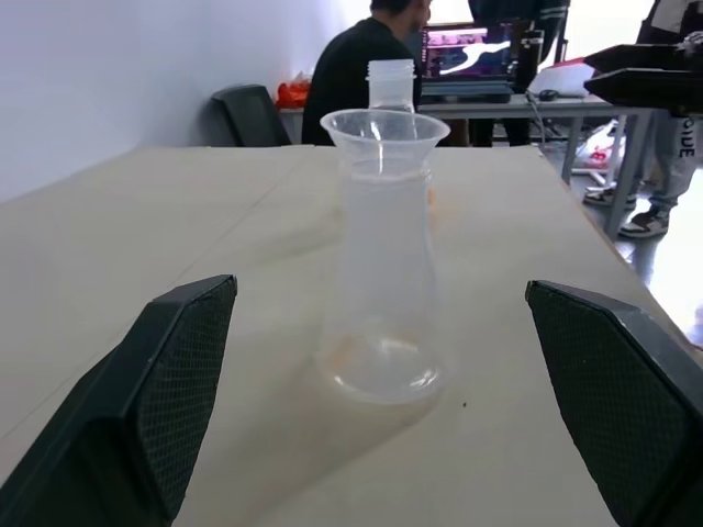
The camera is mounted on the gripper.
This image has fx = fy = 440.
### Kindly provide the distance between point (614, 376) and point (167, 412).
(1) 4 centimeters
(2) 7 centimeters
(2) 7 centimeters

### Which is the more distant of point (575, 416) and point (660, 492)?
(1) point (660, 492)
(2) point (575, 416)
(2) point (575, 416)

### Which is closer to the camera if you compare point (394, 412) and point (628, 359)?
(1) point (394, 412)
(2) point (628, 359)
(2) point (628, 359)

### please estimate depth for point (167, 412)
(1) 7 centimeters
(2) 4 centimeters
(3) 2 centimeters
(1) 7 centimeters

